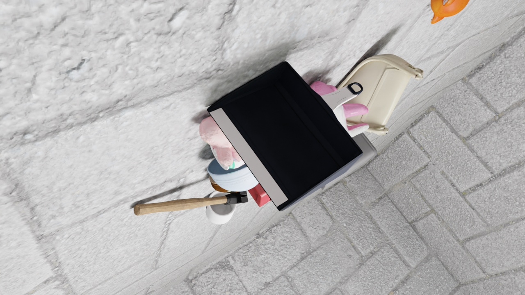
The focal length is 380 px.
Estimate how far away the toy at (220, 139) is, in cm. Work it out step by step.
Edges: (202, 119), (236, 167)
Physical size parallel to the image plane ≈ 11.6 cm
Apparent size = sqrt((236 - 202)^2 + (167 - 119)^2) = 59 px
Depth = focal length * physical size / apparent size = 380 * 11.6 / 59 = 74.7 cm
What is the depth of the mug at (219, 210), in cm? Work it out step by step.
Edges: (220, 192), (220, 224)
Physical size parallel to the image plane ≈ 10.8 cm
Apparent size = 224 - 192 = 32 px
Depth = focal length * physical size / apparent size = 380 * 10.8 / 32 = 128.2 cm
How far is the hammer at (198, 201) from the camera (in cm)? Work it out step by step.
Edges: (133, 210), (247, 196)
Physical size parallel to the image plane ≈ 29.4 cm
Apparent size = sqrt((247 - 133)^2 + (210 - 196)^2) = 115 px
Depth = focal length * physical size / apparent size = 380 * 29.4 / 115 = 97.1 cm
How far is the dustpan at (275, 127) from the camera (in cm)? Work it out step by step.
Edges: (249, 80), (323, 183)
Physical size parallel to the image plane ≈ 23.6 cm
Apparent size = sqrt((323 - 249)^2 + (183 - 80)^2) = 127 px
Depth = focal length * physical size / apparent size = 380 * 23.6 / 127 = 70.6 cm
